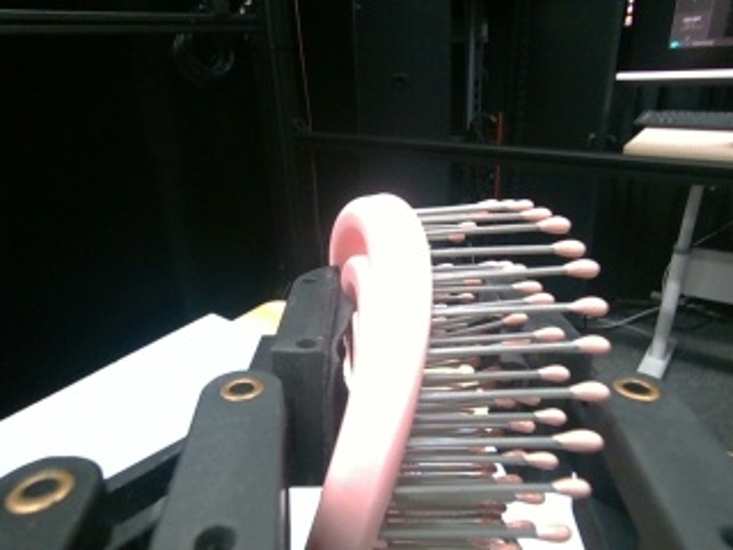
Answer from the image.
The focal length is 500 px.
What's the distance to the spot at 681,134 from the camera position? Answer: About 1.14 m.
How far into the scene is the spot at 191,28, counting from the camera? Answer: About 1.12 m.
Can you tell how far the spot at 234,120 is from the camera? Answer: About 1.35 m.
